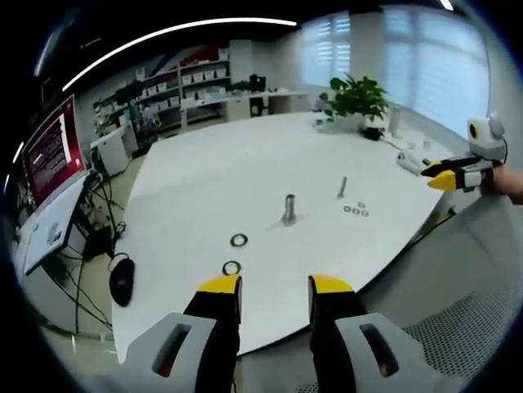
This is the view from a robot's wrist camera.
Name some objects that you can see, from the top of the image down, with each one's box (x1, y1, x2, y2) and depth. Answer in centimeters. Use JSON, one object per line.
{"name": "white storage box", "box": [204, 70, 215, 80], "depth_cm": 391.8}
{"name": "white storage box", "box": [193, 72, 203, 83], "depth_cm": 380.8}
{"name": "green potted plant", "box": [316, 75, 388, 140], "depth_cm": 77.3}
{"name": "white storage box", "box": [181, 75, 192, 85], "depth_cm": 371.7}
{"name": "white desk", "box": [181, 92, 311, 130], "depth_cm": 273.8}
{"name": "white storage box", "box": [169, 96, 180, 107], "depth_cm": 392.1}
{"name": "white cabinet", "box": [225, 97, 251, 122], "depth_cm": 274.4}
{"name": "white desk", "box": [112, 113, 442, 362], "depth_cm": 44.0}
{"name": "metal bolt", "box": [282, 194, 296, 226], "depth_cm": 36.8}

